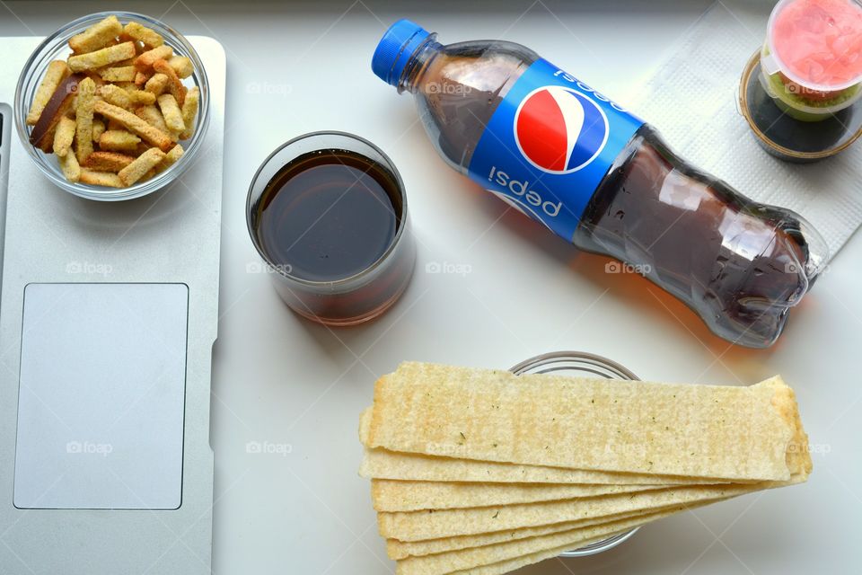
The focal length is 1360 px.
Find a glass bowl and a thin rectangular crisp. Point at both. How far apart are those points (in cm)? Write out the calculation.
Glass bowl: at (590, 371), depth ≈ 62.6 cm
Thin rectangular crisp: at (584, 424), depth ≈ 58.7 cm
Difference in the image plane ≈ 2.2 cm
Depth difference = 62.6 - 58.7 = 3.9 cm
Straight-line distance = √(difference in the image plane² + depth difference²) = √(2.2² + 3.9²) = 4.5 cm
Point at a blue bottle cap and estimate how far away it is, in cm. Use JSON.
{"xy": [397, 49], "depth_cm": 61.5}
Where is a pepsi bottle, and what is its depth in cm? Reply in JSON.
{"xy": [605, 178], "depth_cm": 60.8}
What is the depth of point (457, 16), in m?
0.657
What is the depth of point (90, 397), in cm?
62.8
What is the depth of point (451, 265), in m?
0.644
